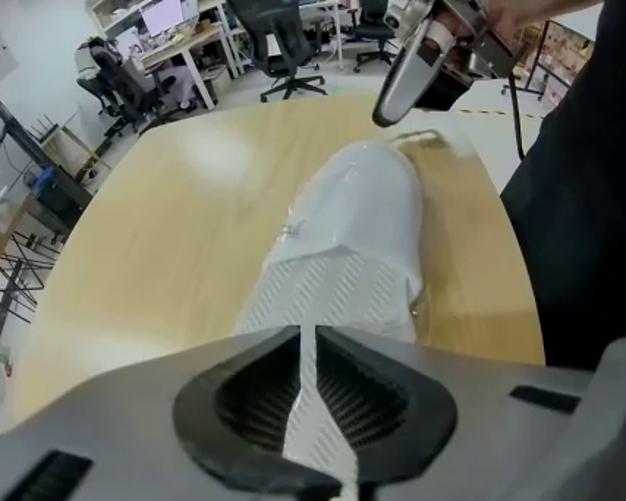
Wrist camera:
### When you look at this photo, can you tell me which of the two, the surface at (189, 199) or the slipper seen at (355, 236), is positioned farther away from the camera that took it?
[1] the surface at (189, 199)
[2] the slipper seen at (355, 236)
1

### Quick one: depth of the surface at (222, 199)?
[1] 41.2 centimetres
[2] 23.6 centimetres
2

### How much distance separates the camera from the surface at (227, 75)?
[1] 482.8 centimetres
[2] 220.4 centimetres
2

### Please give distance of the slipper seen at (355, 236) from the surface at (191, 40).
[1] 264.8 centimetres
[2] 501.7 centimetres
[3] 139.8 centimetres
1

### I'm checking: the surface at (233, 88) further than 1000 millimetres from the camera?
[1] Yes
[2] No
1

